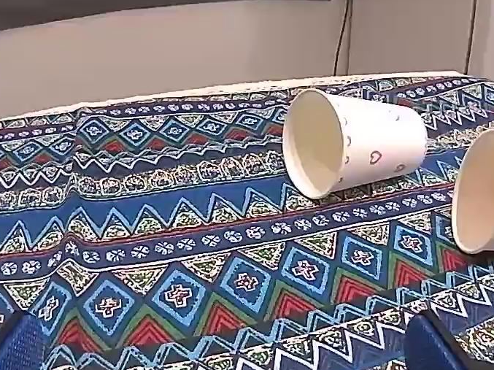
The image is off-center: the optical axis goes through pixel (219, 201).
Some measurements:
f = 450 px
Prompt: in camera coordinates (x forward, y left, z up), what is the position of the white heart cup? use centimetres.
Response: 27.2, -8.3, 2.3

